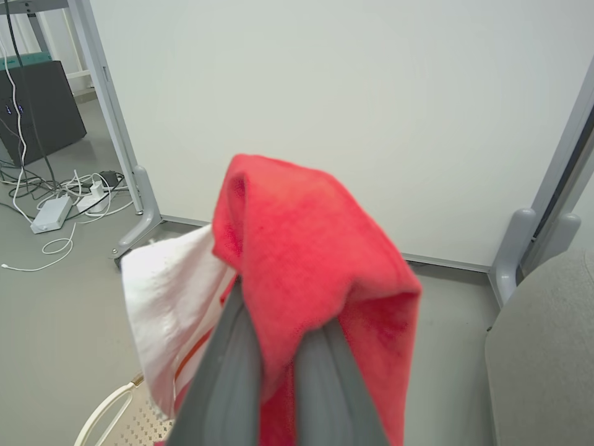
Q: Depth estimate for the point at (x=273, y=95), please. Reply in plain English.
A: That's 0.627 m.
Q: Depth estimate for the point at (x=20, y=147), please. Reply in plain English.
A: That's 1.407 m.
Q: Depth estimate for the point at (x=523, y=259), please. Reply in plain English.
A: That's 0.686 m.
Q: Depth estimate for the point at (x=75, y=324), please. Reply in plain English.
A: That's 0.685 m.
